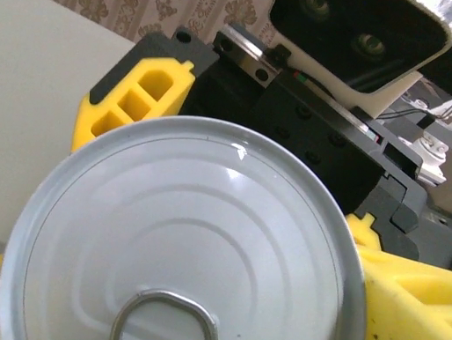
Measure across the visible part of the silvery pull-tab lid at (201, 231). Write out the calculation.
True span ≈ 6.7 cm
Edge pixels: (13, 231), (347, 231)
Span in the image = 347 - 13 = 334 px
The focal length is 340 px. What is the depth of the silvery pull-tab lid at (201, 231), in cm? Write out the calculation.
Depth = focal length · true span / span in the image = 340 · 6.7 / 334 = 6.8 cm
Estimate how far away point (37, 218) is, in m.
0.070
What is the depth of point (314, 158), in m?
0.133
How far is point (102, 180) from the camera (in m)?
0.071
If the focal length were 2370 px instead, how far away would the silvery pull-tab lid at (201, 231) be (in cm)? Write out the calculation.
Depth = focal length · true span / span in the image = 2370 · 6.7 / 334 = 47.5 cm
